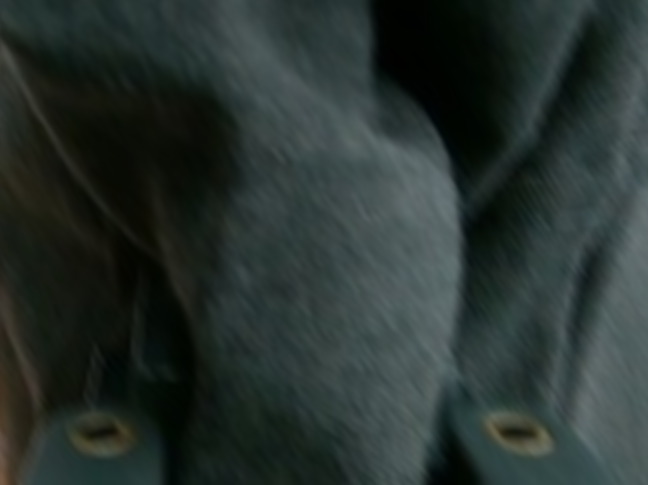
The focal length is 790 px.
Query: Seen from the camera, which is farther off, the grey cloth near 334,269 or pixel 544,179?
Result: pixel 544,179
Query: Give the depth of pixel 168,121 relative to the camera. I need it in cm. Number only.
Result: 7
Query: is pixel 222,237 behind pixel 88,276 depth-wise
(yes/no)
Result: no
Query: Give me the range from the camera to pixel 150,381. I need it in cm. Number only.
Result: 8
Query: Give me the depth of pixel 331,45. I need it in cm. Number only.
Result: 7
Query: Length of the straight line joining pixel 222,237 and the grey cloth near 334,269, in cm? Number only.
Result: 1
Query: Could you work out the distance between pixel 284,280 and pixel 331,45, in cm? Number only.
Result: 2
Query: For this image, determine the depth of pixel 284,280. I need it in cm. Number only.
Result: 7
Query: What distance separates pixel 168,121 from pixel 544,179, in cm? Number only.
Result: 5
